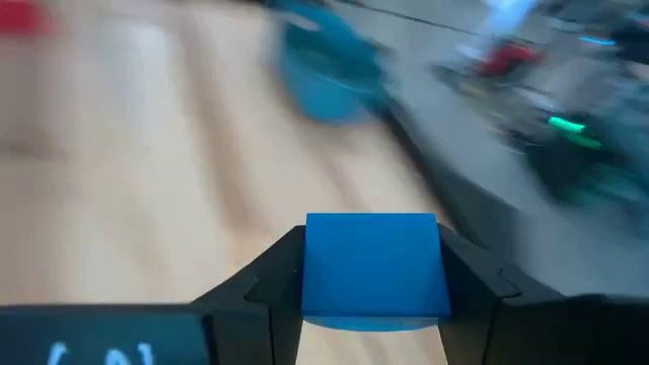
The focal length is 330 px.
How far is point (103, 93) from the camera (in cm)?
27.8
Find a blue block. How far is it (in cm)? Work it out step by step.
Location: (375, 279)
Endpoints: (304, 271), (443, 272)
Size in the image = sqrt((443 - 304)**2 + (272 - 271)**2) = 139 px
Physical size ~ 3.6 cm
Distance from the camera = focal length * physical size / size in the image = 330 * 3.6 / 139 = 8.5 cm
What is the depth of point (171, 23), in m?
0.380
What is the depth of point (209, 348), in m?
0.040
